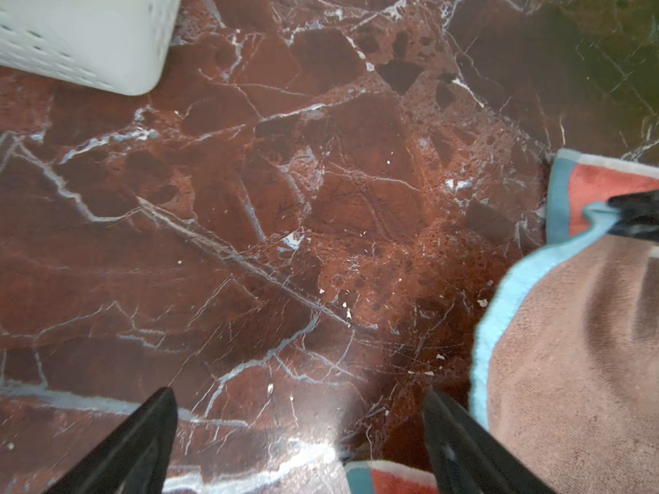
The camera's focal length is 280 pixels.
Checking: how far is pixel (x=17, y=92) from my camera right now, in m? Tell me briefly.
Close to 0.143 m.
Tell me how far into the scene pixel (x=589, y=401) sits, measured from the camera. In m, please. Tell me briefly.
About 0.187 m from the camera.
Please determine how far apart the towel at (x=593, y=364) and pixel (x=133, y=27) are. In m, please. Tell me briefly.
Close to 0.296 m.
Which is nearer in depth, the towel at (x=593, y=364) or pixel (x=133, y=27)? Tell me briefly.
The closer one is pixel (x=133, y=27).
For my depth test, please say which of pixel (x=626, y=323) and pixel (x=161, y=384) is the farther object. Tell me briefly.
Pixel (x=626, y=323), by depth.
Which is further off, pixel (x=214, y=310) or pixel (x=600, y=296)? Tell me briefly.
Pixel (x=600, y=296) is further away.
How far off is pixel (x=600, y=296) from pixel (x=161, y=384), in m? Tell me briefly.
About 0.261 m, straight-line.
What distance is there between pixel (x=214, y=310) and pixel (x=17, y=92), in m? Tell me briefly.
approx 0.165 m
